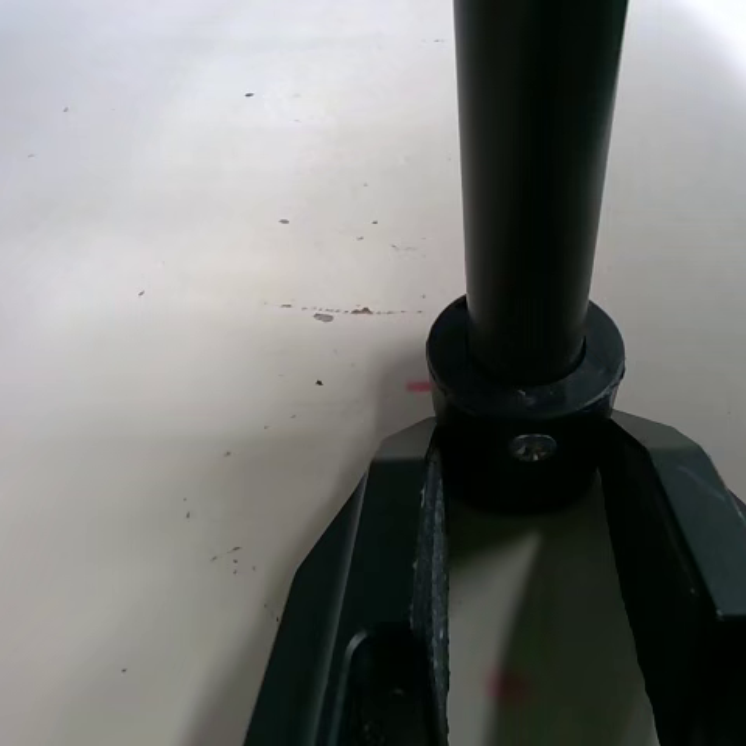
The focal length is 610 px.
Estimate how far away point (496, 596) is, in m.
0.09
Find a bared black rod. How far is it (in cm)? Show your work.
Pixel: (541, 226)
Edges: (463, 191), (602, 191)
Size in the image = 602 - 463 = 139 px
Physical size ≈ 1.5 cm
Distance = focal length * physical size / size in the image = 610 * 1.5 / 139 = 6.6 cm
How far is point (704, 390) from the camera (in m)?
0.12
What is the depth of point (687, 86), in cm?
21.5
